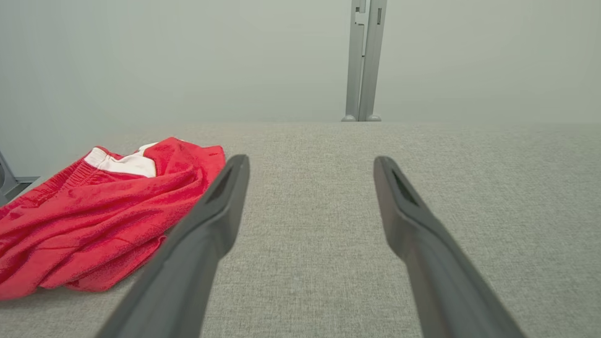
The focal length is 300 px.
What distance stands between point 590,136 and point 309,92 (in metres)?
0.55

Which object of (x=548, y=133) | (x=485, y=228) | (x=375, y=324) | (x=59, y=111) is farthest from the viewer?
(x=59, y=111)

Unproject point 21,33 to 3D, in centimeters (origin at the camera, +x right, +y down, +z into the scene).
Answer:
(-66.5, -32.3, 67.1)

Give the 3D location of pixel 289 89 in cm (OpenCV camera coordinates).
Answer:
(-2.7, -20.5, 75.8)

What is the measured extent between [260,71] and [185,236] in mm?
713

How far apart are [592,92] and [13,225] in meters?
1.15

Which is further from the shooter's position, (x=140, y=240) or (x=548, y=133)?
(x=548, y=133)

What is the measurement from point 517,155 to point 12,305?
520 millimetres

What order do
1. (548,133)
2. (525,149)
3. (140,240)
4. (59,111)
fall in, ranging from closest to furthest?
(140,240) < (525,149) < (548,133) < (59,111)

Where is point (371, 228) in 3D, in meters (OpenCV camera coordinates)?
(0.062, 0.052, 0.268)

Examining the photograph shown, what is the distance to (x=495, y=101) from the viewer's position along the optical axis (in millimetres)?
771

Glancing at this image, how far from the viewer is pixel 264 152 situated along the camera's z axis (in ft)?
1.25

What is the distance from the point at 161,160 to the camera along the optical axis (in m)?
0.31

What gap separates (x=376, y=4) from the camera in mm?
647

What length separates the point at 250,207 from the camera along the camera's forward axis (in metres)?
0.29

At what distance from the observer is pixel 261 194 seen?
1.019 ft

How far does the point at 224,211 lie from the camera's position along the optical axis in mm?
80

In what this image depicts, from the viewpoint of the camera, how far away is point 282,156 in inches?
14.63

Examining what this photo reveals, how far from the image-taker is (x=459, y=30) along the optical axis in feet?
2.21

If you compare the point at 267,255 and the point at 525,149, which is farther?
the point at 525,149

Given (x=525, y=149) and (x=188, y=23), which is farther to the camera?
(x=188, y=23)

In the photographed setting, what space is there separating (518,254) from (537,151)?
0.20 m

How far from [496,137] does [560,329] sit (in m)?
0.28
